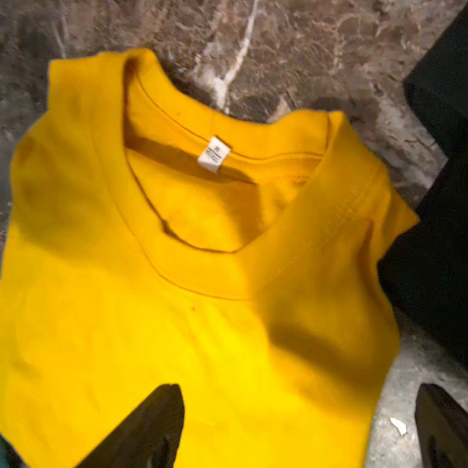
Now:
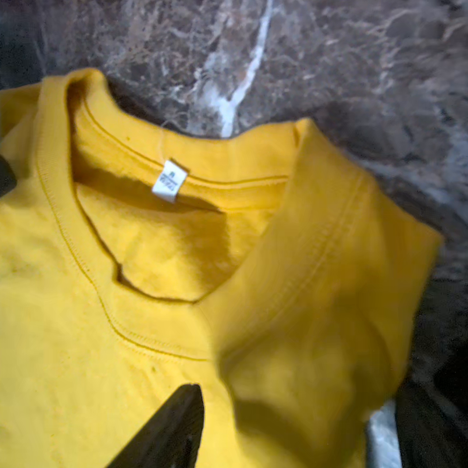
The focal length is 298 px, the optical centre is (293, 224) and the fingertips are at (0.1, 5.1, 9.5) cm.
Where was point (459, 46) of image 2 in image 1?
[386, 40]
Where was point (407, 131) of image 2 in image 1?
[351, 100]
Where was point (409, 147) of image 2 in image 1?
[353, 112]
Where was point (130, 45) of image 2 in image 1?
[142, 35]
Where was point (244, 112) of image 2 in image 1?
[234, 88]
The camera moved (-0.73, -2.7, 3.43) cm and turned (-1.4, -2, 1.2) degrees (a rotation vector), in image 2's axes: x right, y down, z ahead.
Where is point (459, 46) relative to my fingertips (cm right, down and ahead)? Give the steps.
In image 1: (386, 40)
Lens distortion: small
With the camera's turn undone = (386, 40) rotated by (1.4, 2, -1.2) degrees = (395, 25)
Shift in x = 395 − 459 = -64 px
Pixels from centre = 395 − 293 = 102 px
Depth = (focal length × move right − pixels from centre × move ahead) / shift = (298 × (-0.73) − 102 × 3.43) / (-64) = (-217.54 − 349.86) / (-64) = -567.4 / (-64) = 8.9 cm
Right of the camera ≈ 5.0 cm
Down from the camera ≈ -5.0 cm
From the fingertips = (right, down, depth) − fingertips = (5.0, -5.0, 8.9) − (0.1, 5.1, 9.5) = (4.9, -10.1, -0.6) cm
Between the fingers? no
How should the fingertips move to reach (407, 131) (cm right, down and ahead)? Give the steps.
In image 1: (351, 100)
Lens distortion: small
With the camera's turn undone = (351, 100) rotated by (1.4, 2, -1.2) degrees = (360, 89)
Shift in x = 360 − 407 = -47 px
Pixels from centre = 360 − 293 = 67 px
Depth = (focal length × move right − pixels from centre × move ahead) / shift = (298 × (-0.73) − 67 × 3.43) / (-47) = (-217.54 − 229.81) / (-47) = -447.35 / (-47) = 9.5 cm
Right of the camera ≈ 3.6 cm
Down from the camera ≈ -2.8 cm
From the fingertips = (right, down, depth) − fingertips = (3.6, -2.8, 9.5) − (0.1, 5.1, 9.5) = (3.5, -7.9, 0.0) cm
Between the fingers? no
